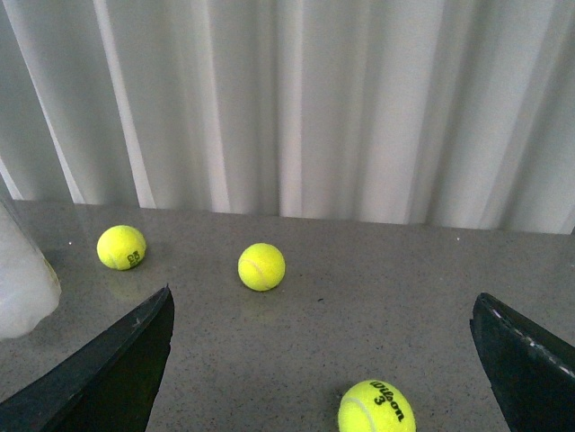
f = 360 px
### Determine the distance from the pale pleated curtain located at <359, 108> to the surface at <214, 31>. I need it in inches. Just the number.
10.5

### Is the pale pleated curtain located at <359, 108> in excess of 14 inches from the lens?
yes

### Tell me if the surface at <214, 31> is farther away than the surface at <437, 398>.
yes

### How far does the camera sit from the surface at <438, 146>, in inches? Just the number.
25.6

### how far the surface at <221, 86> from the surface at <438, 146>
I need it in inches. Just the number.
15.7

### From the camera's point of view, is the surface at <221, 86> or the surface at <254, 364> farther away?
surface at <221, 86>

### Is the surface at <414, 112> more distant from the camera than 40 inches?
no

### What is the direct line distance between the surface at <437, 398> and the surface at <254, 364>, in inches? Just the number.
8.0

